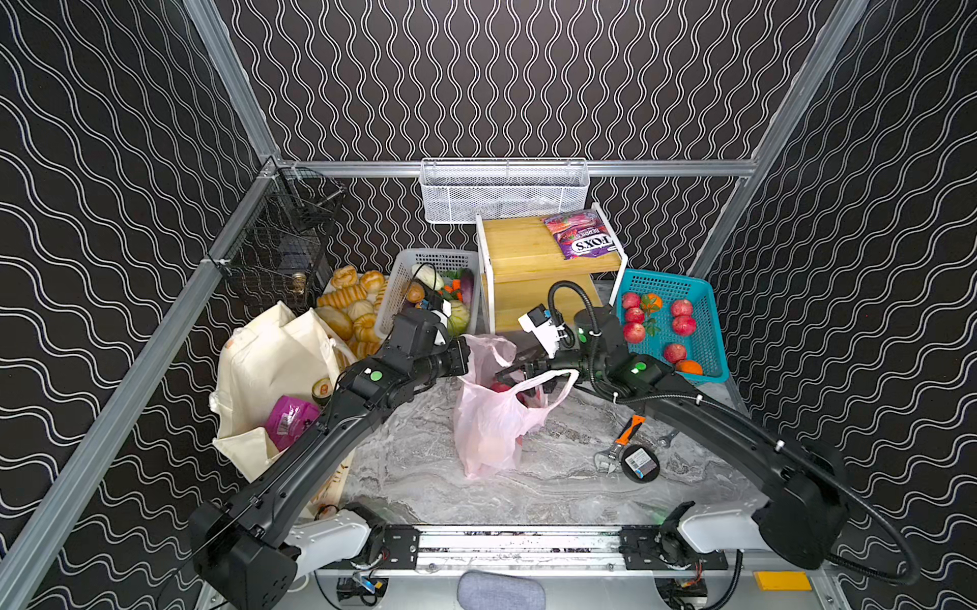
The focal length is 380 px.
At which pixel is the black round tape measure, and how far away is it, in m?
(640, 464), 0.848 m
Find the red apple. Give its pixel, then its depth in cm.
(683, 326), 105.8 cm
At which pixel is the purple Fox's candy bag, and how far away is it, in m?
(583, 233), 0.819 m
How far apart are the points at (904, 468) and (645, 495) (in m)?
0.417
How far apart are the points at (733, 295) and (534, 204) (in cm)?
61.9
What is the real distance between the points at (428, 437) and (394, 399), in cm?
42.2
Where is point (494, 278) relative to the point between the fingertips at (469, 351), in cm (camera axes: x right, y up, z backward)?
5.0, 14.6, -1.1
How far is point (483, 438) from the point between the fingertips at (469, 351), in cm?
17.1
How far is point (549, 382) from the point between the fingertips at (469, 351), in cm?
20.7
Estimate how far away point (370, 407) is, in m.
0.490
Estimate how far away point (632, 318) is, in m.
1.084
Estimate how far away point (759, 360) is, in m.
0.941
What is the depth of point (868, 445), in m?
0.652
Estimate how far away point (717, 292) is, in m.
1.129
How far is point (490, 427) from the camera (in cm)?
70.1
